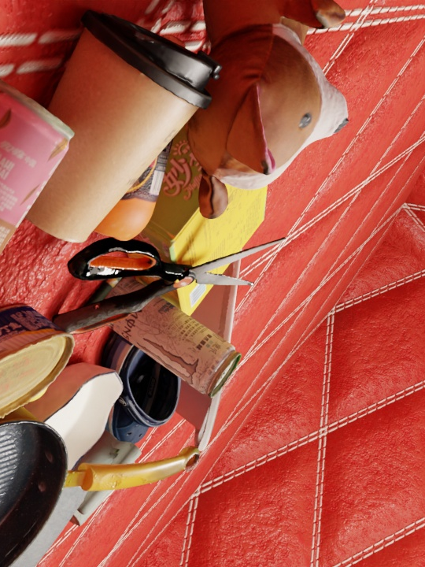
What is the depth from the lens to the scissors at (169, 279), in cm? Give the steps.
Opposite edges: (53, 322), (284, 238)
Real size across the view ~ 21.8 cm
Size in the image = sqrt((284 - 53)**2 + (322 - 238)**2) = 246 px
Focal length ~ 720 px
Depth = focal length * real size / size in the image = 720 * 21.8 / 246 = 63.8 cm
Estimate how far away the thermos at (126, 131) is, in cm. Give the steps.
Opposite edges: (152, 32), (71, 243)
Real size across the view ~ 14.3 cm
Size in the image = sqrt((152 - 71)**2 + (243 - 32)**2) = 226 px
Depth = focal length * real size / size in the image = 720 * 14.3 / 226 = 45.6 cm
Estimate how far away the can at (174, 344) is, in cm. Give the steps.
Opposite edges: (109, 292), (229, 377)
Real size across the view ~ 15.1 cm
Size in the image = sqrt((229 - 109)**2 + (377 - 292)**2) = 147 px
Depth = focal length * real size / size in the image = 720 * 15.1 / 147 = 74.0 cm
